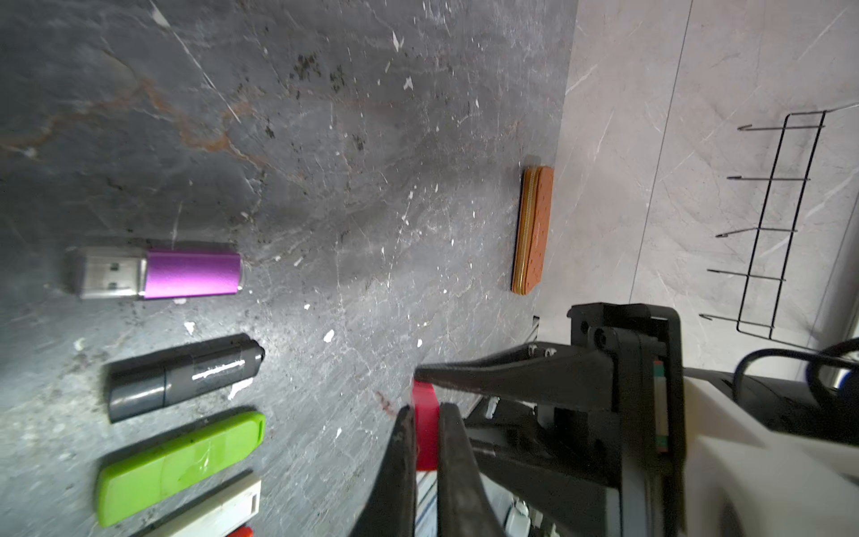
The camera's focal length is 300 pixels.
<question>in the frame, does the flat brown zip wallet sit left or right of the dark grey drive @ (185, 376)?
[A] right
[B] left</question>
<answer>[A]</answer>
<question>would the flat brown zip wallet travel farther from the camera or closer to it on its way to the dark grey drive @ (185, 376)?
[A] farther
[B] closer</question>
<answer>[B]</answer>
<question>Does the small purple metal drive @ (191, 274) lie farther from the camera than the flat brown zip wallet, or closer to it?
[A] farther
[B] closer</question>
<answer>[B]</answer>
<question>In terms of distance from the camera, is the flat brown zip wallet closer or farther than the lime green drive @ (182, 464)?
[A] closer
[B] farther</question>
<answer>[B]</answer>
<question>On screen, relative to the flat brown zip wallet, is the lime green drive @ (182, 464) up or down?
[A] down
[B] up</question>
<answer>[A]</answer>
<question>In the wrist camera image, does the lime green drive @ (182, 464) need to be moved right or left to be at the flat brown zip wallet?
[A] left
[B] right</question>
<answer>[B]</answer>
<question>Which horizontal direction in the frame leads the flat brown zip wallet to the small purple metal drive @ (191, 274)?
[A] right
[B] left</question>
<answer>[B]</answer>
